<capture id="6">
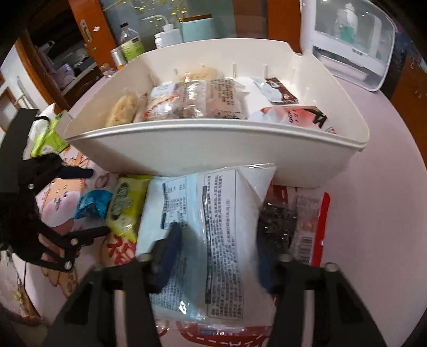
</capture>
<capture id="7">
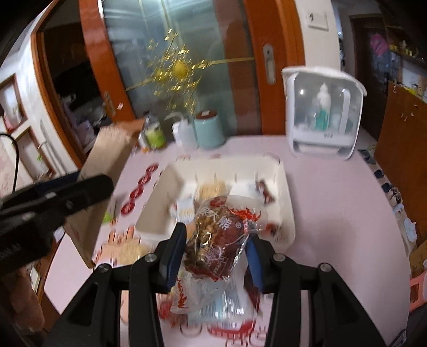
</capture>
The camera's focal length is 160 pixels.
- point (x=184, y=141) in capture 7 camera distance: 63.8 cm
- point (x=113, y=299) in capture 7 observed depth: 5.0 cm
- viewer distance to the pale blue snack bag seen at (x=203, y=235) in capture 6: 10.3 cm
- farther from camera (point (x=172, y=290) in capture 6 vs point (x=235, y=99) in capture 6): point (x=235, y=99) in capture 6
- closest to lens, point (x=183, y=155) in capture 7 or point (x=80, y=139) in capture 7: point (x=183, y=155) in capture 7
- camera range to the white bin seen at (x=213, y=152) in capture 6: 12.0 cm
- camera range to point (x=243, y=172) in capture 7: 44.4 cm
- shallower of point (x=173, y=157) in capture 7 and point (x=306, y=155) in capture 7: point (x=306, y=155) in capture 7
